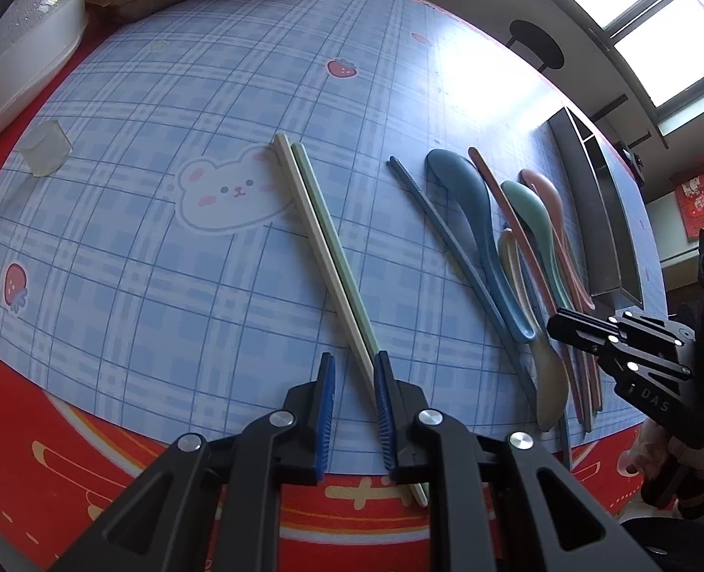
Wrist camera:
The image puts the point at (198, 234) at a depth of 5.1 inches.
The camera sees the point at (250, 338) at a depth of 5.0 inches.
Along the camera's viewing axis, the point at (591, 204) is 9.6 inches out.
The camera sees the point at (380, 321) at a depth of 6.0 inches.
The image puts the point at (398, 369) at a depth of 5.9 inches.
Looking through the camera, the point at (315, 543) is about 4.3 inches away.
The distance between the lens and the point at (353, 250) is 6.2 inches.
